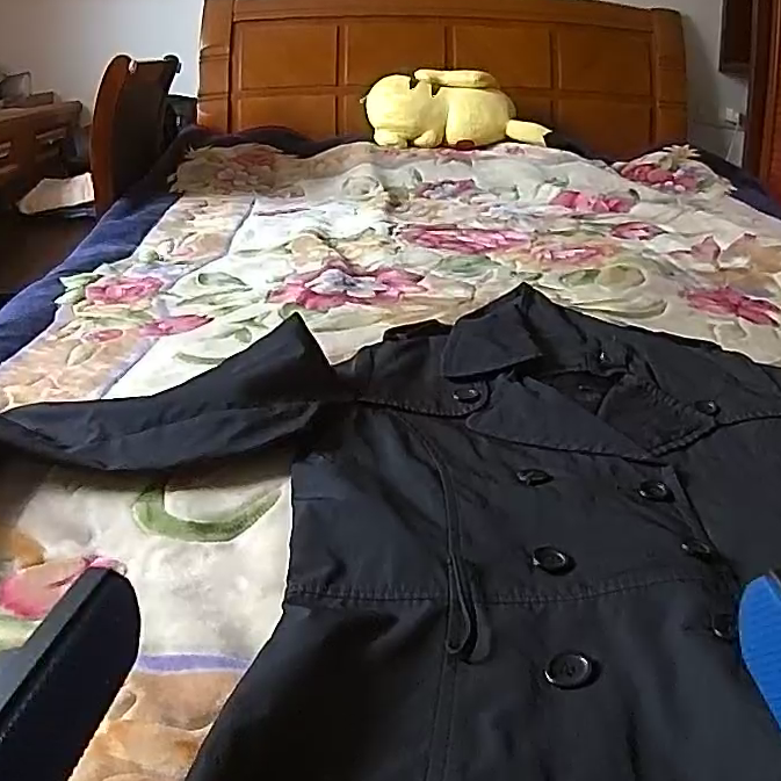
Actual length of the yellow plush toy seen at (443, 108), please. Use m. 0.366 m
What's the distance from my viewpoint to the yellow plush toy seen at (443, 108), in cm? 167.2 cm
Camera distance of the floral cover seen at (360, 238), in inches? 44.8 in
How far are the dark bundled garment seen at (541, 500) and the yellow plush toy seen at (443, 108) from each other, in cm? 141.1 cm
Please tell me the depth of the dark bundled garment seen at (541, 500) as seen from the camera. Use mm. 473 mm
